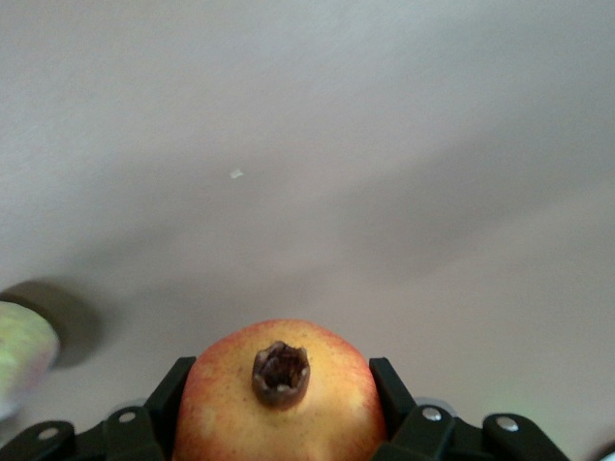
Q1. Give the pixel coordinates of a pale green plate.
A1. no pale green plate in this image

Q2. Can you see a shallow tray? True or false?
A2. false

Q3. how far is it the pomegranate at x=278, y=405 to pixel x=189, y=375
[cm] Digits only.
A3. 4

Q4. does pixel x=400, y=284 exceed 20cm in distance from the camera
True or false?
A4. true

